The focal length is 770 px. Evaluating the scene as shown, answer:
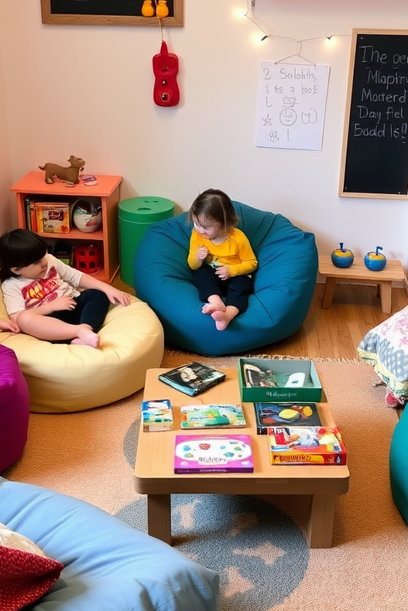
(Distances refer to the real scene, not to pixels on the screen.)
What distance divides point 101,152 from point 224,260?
3.54 ft

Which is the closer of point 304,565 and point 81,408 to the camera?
point 304,565

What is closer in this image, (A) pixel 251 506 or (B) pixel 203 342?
(A) pixel 251 506

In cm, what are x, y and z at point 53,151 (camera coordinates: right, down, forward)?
(-86, -89, 435)

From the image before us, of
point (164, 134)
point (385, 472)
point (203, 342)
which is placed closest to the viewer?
point (385, 472)

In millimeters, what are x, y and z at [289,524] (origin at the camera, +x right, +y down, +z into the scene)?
(290, 733, 2662)

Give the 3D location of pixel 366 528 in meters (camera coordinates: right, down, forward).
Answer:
(0.54, 0.74, 2.64)

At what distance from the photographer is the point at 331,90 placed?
13.2 ft

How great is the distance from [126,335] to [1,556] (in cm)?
163

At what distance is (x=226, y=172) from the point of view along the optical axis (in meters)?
4.28

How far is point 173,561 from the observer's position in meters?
2.03

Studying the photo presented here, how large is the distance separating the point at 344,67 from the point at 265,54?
1.41ft

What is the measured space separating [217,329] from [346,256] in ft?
3.30

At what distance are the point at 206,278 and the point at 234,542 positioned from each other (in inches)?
57.9

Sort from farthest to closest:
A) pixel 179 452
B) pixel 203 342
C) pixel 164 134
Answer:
pixel 164 134, pixel 203 342, pixel 179 452

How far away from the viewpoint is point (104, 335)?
3.34 metres

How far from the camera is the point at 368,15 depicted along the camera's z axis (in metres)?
3.85

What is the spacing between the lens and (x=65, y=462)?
292cm

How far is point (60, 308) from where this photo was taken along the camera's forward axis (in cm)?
344

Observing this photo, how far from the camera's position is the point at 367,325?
3995 mm

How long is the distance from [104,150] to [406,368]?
215 cm

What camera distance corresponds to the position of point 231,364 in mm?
3596

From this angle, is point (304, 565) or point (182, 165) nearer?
point (304, 565)
